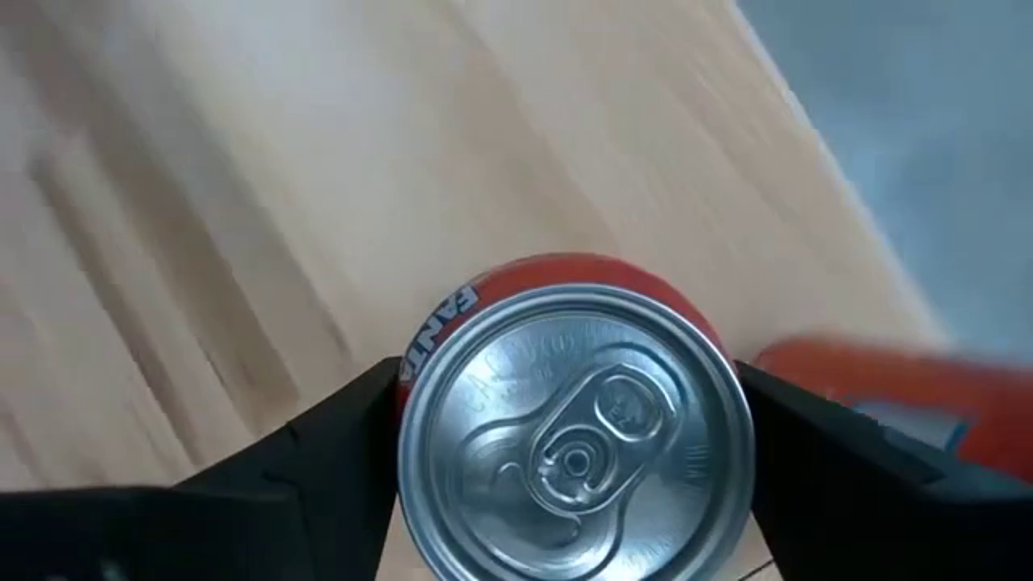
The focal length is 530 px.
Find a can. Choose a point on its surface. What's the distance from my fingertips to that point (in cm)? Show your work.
Where the fingertips would meet: at (578, 380), depth ≈ 10.9 cm
Can: at (575, 441), depth ≈ 7.4 cm
Forward = object depth - fingertip depth = 7.4 - 10.9 = -3.5 cm
Right of the fingertips ≈ -0.4 cm
Down from the fingertips ≈ 0.3 cm
Straight-line distance = √(forward² + right² + down²) = √((-3.5)² + (-0.4)² + 0.3²) = 3.5 cm
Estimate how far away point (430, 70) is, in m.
0.20
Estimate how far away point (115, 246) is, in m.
0.35
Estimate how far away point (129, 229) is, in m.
0.35
